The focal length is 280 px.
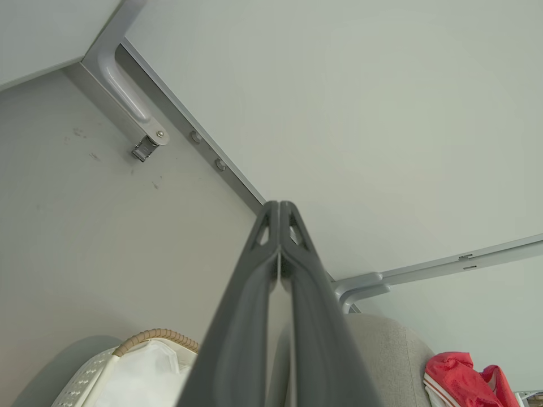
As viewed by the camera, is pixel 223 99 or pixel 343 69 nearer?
pixel 343 69

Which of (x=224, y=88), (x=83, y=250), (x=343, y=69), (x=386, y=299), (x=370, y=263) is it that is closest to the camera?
(x=83, y=250)

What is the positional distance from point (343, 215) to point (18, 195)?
0.69 metres

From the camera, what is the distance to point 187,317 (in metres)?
0.56

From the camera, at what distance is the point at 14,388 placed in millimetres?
331

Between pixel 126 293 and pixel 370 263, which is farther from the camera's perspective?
pixel 370 263

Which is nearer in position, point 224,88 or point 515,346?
point 224,88

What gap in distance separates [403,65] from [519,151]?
31.6 centimetres

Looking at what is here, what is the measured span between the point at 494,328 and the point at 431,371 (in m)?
0.64

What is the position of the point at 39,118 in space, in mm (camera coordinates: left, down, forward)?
(405, -149, 458)

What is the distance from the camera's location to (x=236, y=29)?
20.21 inches

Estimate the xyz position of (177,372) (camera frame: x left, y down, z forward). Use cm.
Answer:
(14.0, 25.3, 41.1)

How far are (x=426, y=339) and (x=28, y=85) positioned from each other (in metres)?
1.43

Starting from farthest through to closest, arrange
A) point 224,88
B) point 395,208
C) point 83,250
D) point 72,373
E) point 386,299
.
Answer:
1. point 386,299
2. point 395,208
3. point 224,88
4. point 83,250
5. point 72,373

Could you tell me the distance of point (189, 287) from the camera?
0.59 meters

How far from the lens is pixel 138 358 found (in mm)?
370

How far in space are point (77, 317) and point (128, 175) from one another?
0.28 metres

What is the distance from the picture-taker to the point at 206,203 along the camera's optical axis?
2.346 ft

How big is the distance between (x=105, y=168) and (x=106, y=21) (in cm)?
25.7

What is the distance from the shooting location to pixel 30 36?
31.2 cm

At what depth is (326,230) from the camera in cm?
81.8

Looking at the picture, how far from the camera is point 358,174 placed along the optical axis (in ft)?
2.20

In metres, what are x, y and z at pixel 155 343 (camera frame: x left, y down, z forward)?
(0.154, 0.187, 0.365)
